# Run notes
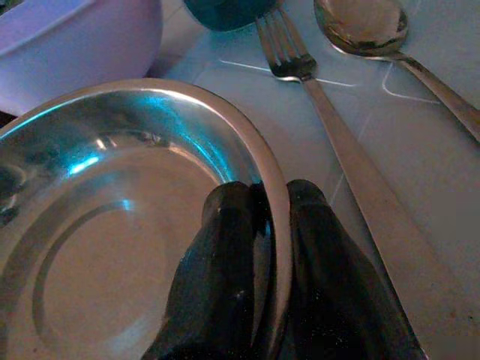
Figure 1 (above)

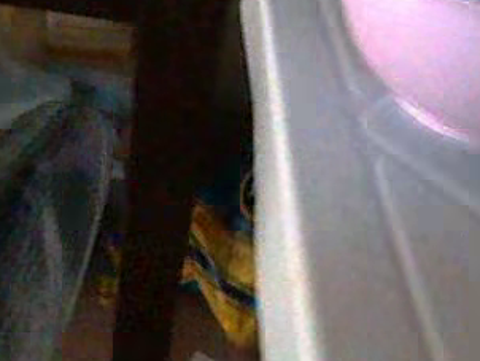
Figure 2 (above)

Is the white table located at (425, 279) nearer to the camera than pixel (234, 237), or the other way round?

the white table located at (425, 279)

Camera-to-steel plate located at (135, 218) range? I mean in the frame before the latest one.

13.5 cm

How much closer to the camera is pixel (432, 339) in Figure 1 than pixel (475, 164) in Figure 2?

14.0 cm

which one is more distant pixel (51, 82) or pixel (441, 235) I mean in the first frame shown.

pixel (51, 82)

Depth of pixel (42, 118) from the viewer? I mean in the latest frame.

9.0 cm

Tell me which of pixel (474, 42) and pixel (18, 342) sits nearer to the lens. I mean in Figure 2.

pixel (18, 342)

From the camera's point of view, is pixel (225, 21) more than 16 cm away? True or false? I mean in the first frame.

true

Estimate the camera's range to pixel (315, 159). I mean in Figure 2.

21.0 cm

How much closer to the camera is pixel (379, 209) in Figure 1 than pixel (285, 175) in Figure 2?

9.8 cm

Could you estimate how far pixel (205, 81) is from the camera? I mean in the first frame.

19.4 cm

